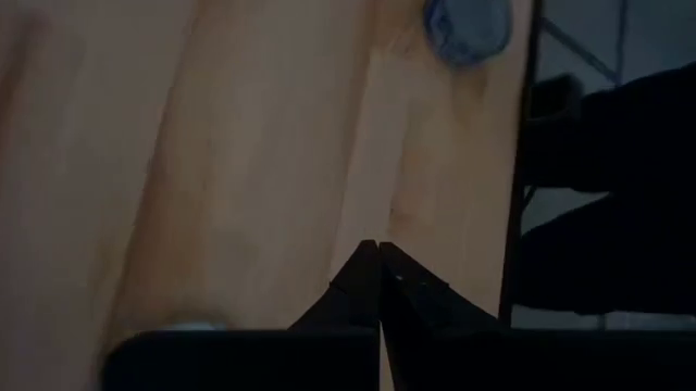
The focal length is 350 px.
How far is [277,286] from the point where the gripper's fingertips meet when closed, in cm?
16.3

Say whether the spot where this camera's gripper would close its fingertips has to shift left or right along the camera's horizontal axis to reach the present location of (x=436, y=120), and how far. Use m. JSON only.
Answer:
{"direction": "right", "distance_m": 0.071}

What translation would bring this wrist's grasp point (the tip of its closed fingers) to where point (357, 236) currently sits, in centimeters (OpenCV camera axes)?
(-0.5, 1.1, 17.6)

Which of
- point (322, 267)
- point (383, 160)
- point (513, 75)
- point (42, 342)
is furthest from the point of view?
point (513, 75)

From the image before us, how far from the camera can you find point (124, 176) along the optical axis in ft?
0.698

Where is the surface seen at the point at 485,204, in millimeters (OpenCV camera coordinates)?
(137, 6, 355)

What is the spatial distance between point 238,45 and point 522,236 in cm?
32.8

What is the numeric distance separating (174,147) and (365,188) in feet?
0.474

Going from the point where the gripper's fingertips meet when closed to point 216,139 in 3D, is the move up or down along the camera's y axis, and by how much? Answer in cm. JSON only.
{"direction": "up", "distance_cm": 5.9}

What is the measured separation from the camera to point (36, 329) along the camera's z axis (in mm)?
191

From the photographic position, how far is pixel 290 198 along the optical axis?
0.856 feet

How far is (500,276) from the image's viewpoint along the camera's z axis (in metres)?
0.360

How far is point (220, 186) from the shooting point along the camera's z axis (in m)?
0.238

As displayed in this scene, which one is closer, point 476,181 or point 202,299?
point 202,299

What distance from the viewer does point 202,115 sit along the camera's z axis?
23.5cm

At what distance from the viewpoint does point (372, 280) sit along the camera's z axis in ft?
0.254

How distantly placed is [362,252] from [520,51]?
1.303 ft

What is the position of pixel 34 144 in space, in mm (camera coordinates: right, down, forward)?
(-176, -30, 194)

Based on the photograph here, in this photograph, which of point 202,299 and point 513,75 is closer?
point 202,299

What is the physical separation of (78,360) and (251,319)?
0.098 metres

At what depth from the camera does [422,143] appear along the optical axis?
0.321m

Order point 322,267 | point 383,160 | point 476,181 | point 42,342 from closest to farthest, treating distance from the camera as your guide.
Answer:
point 42,342, point 322,267, point 383,160, point 476,181

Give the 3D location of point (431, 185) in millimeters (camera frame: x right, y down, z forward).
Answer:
(74, -12, 323)

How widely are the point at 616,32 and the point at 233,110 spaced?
8.994 ft

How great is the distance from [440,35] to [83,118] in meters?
0.286

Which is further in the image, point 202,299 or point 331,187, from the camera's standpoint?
point 331,187

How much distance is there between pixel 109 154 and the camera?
21.0 centimetres
